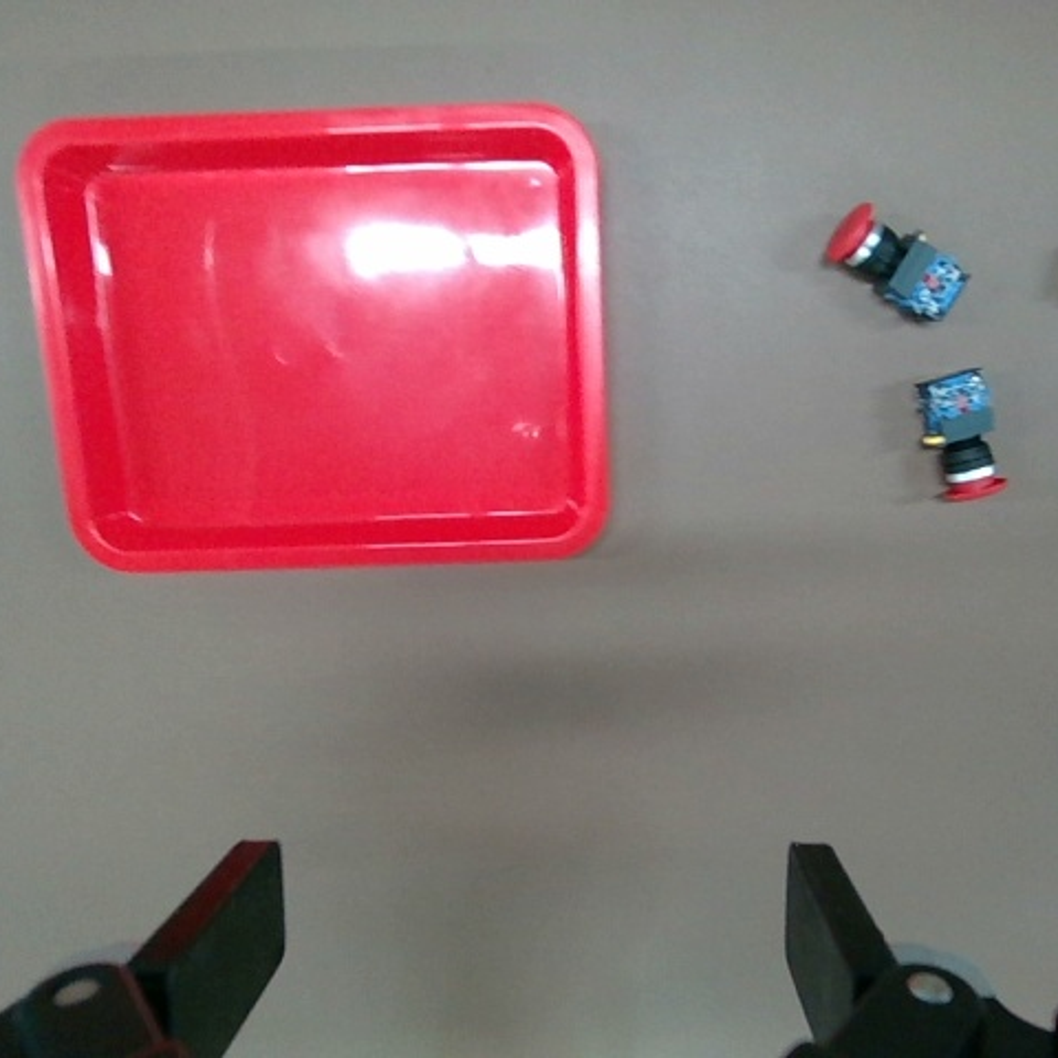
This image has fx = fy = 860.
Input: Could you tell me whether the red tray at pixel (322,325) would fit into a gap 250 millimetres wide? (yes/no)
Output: no
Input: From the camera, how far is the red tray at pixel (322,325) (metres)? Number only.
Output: 0.527
